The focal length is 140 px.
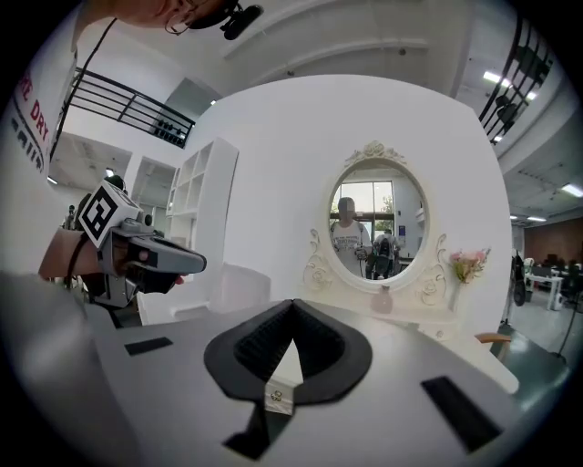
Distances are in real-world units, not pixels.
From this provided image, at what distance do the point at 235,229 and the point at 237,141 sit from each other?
3.064ft

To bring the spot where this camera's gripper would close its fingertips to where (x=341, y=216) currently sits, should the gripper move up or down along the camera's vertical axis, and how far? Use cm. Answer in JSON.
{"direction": "up", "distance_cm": 13.2}

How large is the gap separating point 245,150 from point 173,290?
1263 millimetres

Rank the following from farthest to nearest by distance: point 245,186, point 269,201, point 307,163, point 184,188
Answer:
point 184,188 > point 245,186 > point 269,201 > point 307,163

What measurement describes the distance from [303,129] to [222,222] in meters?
0.956

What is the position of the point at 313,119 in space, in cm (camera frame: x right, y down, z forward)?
(14.3, -78.3, 79.5)

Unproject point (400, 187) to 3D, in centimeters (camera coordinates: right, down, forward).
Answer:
(51.7, -21.7, 54.8)

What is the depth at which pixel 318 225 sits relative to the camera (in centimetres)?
67.3

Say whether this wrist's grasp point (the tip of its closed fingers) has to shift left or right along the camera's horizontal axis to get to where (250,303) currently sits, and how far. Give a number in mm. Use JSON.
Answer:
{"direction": "left", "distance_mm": 260}

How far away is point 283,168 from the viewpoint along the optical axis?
873 millimetres

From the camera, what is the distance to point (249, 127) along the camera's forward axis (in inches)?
45.55

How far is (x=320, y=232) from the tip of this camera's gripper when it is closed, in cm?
57.8

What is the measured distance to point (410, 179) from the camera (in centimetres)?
51.3

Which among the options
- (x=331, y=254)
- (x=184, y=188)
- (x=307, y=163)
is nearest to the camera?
(x=331, y=254)

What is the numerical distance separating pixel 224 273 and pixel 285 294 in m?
0.531

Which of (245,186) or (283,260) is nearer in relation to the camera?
(283,260)

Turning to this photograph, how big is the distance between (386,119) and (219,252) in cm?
148.5

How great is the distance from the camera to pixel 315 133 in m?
0.777

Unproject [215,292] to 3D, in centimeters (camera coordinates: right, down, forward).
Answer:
(-60.1, 46.3, 93.2)

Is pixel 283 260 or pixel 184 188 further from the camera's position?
pixel 184 188

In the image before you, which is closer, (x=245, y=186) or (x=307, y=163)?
(x=307, y=163)

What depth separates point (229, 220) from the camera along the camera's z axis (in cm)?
108.8

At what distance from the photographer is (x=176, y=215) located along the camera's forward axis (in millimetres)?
1172

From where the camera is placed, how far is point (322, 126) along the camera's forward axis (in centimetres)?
75.5

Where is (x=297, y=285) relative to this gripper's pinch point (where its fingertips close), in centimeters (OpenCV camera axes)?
(3.0, 23.3, 59.8)

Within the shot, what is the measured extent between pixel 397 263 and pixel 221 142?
1.520 meters

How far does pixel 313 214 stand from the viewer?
0.742 metres
